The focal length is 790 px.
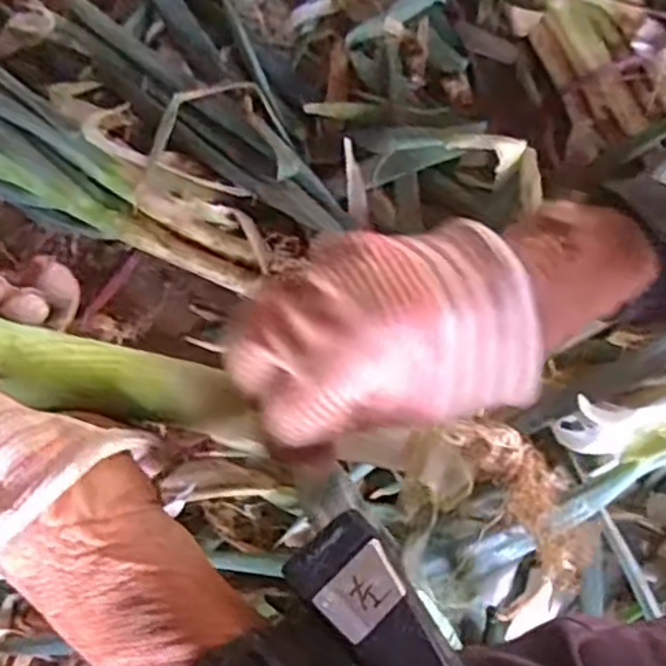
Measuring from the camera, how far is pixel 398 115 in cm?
90.2

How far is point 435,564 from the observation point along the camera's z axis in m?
0.655

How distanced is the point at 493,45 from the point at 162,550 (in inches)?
33.61

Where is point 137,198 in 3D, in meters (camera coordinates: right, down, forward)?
(-0.197, -0.128, 0.838)

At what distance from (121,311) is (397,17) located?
1.485 feet

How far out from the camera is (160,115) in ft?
3.006

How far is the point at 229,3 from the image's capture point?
0.983 meters

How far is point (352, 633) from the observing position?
0.242m

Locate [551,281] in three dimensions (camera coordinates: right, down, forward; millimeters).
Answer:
(78, -17, 287)

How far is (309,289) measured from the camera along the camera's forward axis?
0.929 ft

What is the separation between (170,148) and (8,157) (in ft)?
0.548

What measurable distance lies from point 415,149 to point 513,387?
61.1 cm

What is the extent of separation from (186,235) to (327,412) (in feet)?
1.991

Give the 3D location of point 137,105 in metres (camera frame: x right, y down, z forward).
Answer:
(-0.214, -0.241, 0.928)

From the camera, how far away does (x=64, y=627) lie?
23.5cm

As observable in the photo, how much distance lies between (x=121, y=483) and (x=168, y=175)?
61.8 centimetres

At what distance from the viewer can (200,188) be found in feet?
2.783

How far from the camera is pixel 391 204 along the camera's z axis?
0.876 metres
